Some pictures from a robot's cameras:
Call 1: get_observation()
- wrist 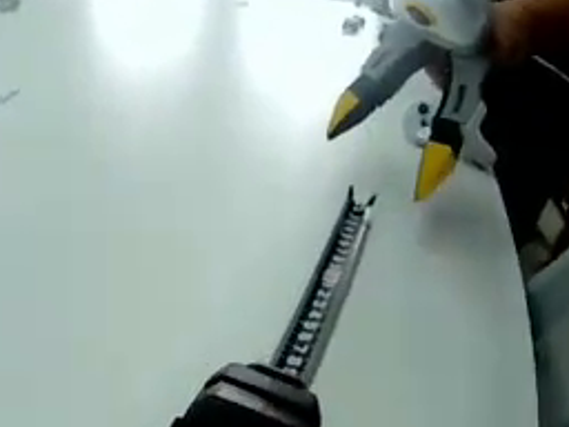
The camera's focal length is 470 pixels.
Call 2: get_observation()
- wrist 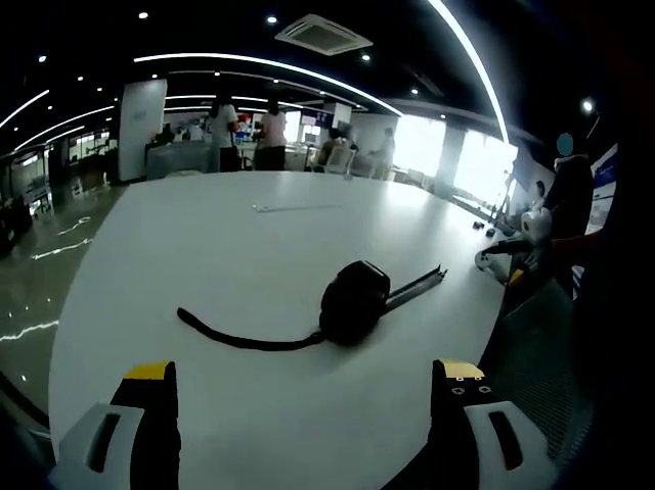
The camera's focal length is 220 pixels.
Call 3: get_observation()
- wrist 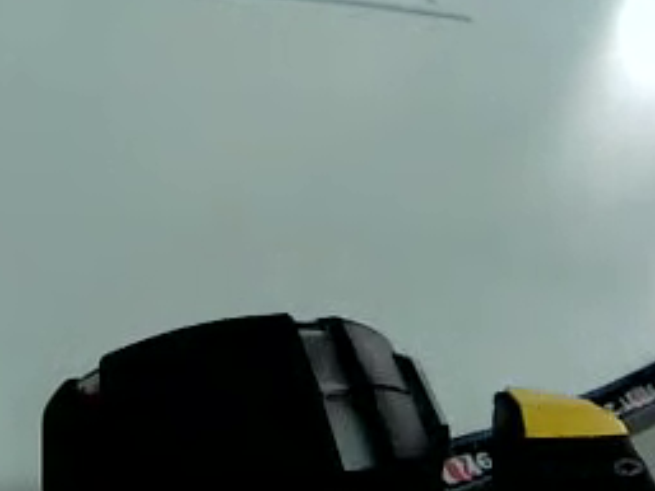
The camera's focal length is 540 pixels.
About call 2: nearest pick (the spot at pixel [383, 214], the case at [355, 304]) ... case at [355, 304]
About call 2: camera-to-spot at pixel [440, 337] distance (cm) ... 27
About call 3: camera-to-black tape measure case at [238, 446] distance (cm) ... 8
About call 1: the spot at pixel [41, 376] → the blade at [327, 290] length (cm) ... 19
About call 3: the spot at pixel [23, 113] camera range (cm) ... 24
